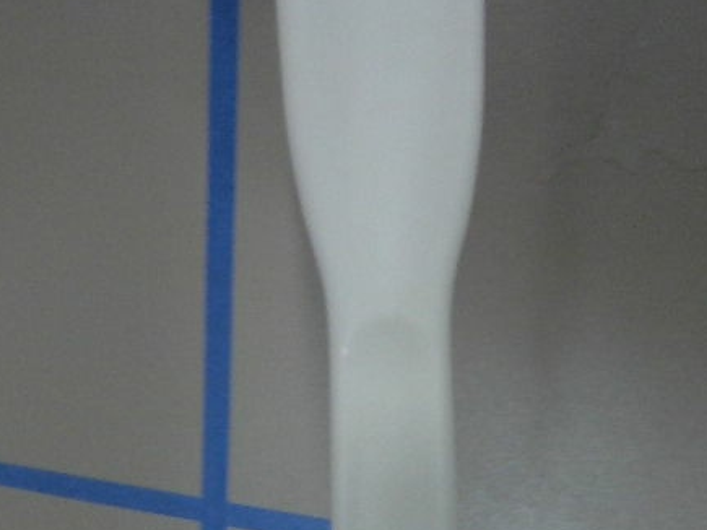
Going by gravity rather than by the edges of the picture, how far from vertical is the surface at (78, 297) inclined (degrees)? 90
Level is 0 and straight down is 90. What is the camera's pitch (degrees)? 73
